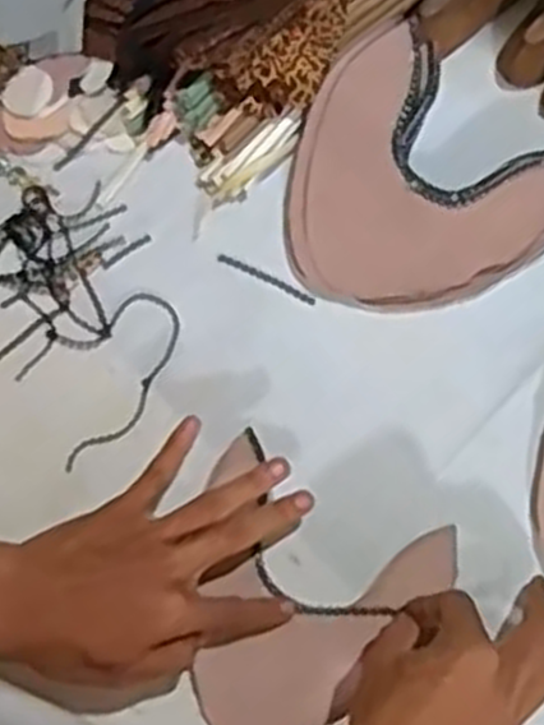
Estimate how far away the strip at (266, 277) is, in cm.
68.4
